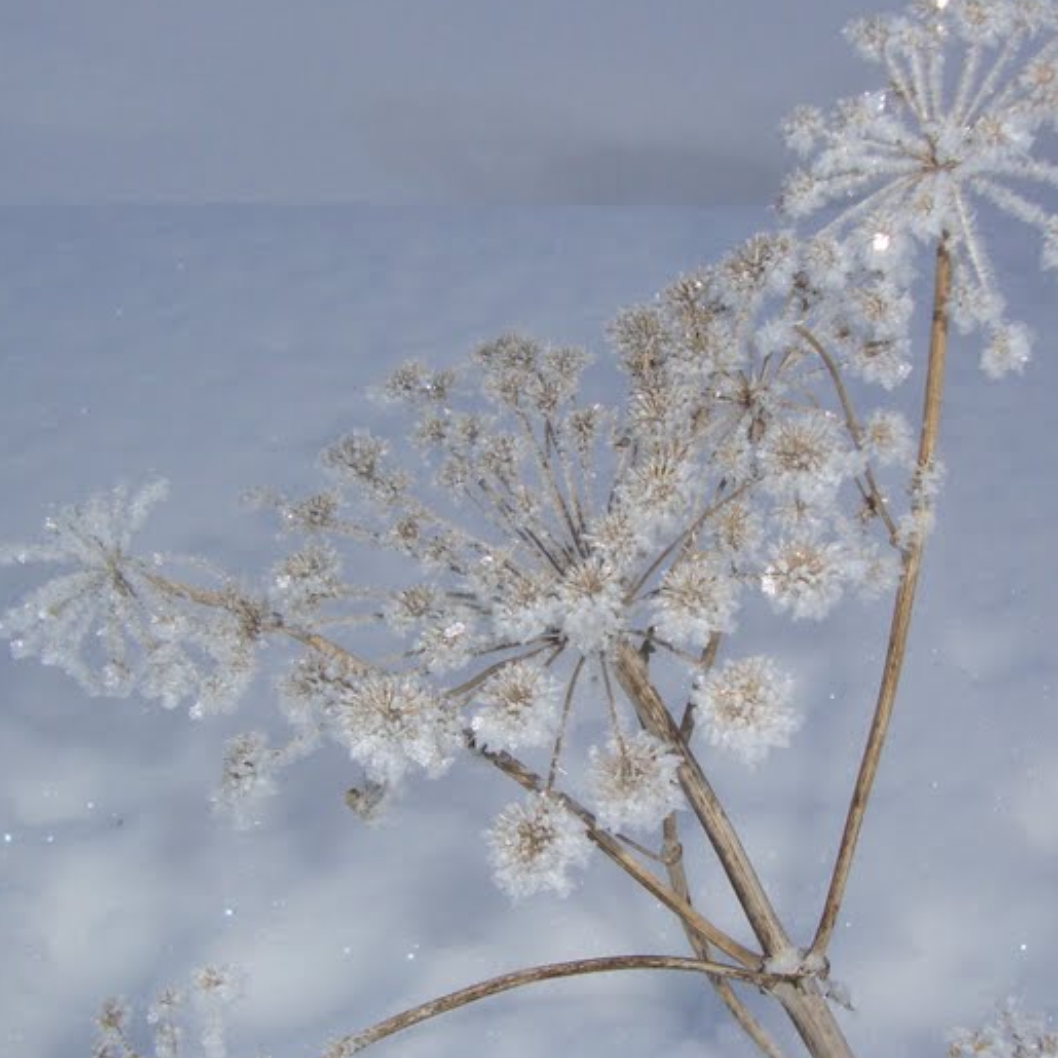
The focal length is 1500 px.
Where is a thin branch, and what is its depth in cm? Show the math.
Position in the image: (898, 609)
Endpoints: (822, 956), (948, 249)
Span in the image = sqrt((948 - 822)^2 + (956 - 249)^2) = 718 px
Actual span ≈ 13.0 cm
Distance = focal length * actual span / span in the image = 1500 * 13.0 / 718 = 27.2 cm
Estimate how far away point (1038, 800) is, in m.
0.390
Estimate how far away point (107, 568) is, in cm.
27.8
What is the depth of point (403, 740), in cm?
25.0
